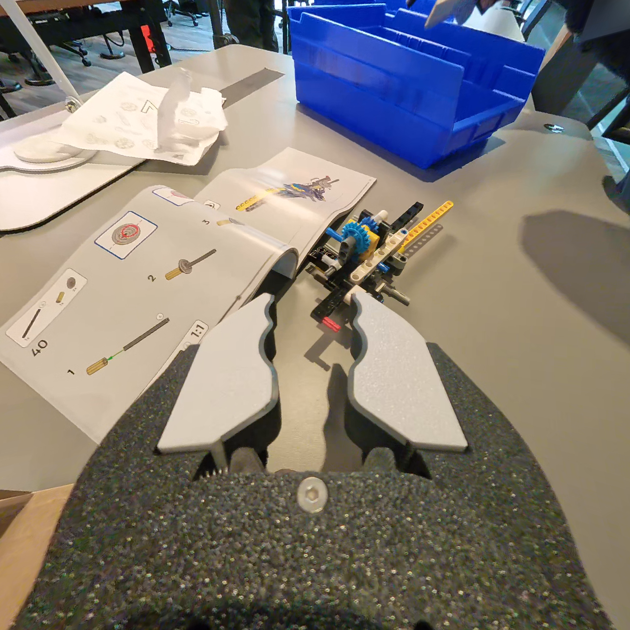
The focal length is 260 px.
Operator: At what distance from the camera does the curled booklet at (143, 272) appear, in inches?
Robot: 7.0in.
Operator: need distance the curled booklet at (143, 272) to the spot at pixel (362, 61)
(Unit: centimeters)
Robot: 35.9cm.
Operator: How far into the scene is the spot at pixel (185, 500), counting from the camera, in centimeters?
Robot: 4.9cm.
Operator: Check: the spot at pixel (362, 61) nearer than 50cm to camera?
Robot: Yes.
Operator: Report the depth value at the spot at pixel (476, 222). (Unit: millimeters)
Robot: 291mm.
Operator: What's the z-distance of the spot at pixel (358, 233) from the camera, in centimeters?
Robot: 16.9cm.
